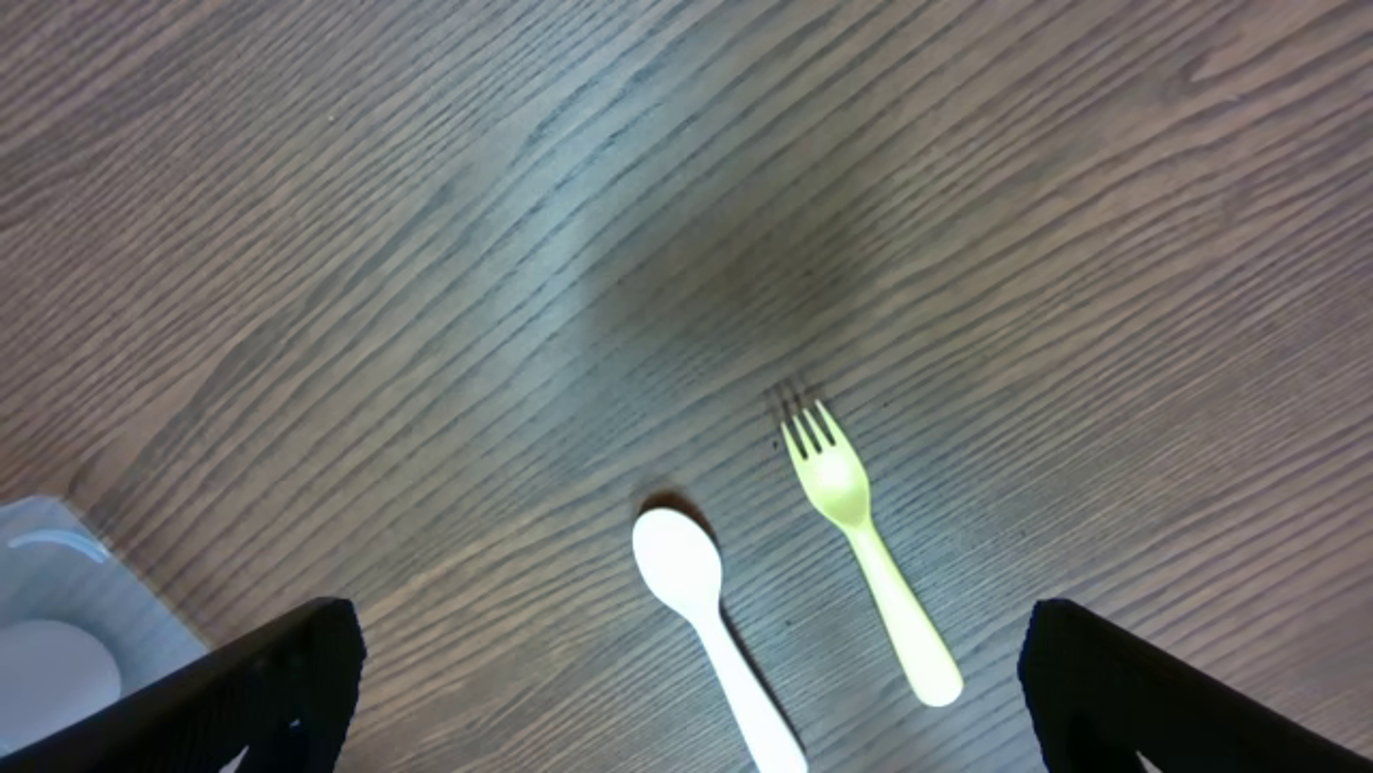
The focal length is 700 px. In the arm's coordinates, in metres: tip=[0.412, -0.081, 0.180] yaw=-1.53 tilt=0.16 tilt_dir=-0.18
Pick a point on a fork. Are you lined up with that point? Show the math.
Fork: at (831, 473)
Where the gripper would land: (666, 345)
Offset right in the picture ≈ 0.066 m
Offset up in the picture ≈ -0.052 m
Picture right, in the arm's axes = (cos(yaw), sin(yaw)) = (cos(-1.53), sin(-1.53)) = (0.041, -0.999)
Picture up, in the arm's axes = (-sin(yaw), cos(yaw)) = (0.999, 0.041)
Move = offset right · picture right + offset up · picture up = 0.066 · (0.041, -0.999) + (-0.052) · (0.999, 0.041) = (-0.049, -0.068) m
Goal = tip + move = (0.412, -0.081) + (-0.049, -0.068) = (0.363, -0.149) m
Distance to move = √((-0.049)² + (-0.068)²) = 0.084 m
Lined up (within 0.02 m)? 0.084 ≥ 0.02, so no
